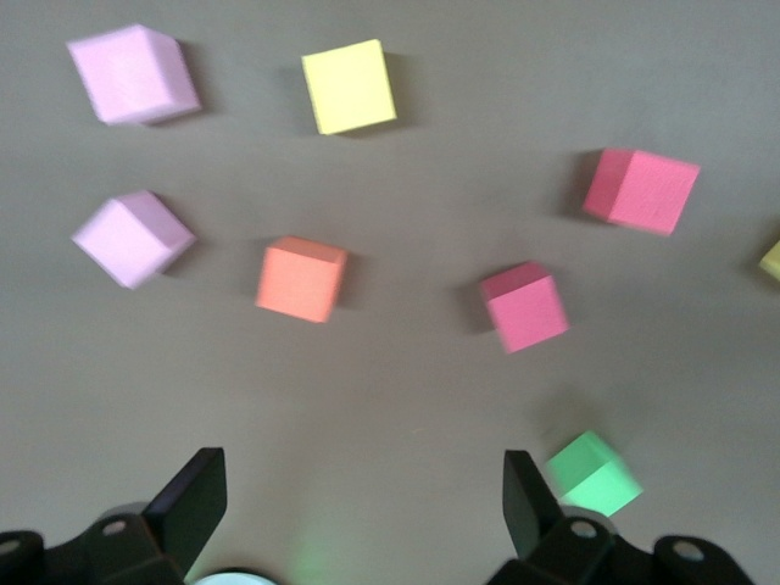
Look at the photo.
Toward the red-pink block at x=521, y=295, the green block at x=589, y=472 must move in the image in this vertical direction: up.
Moving the yellow block at x=347, y=82 over to the green block at x=589, y=472 requires a horizontal shift in the frame to the right.
For the red-pink block at x=521, y=295 to line up with the gripper, a person would need to move it in this view to the left.
The side of the image the red-pink block at x=521, y=295 must move toward to reach the orange block at x=301, y=268 is the left.
The position of the pink foam cube at x=131, y=67, relative to the orange block at x=301, y=268 in the camera's left/right, up/down and forward/back directions, is 5 inches to the left, 6 inches up and 2 inches back.
In image terms, the vertical direction the yellow block at x=347, y=82 must move to reach the green block at x=589, y=472 is down.
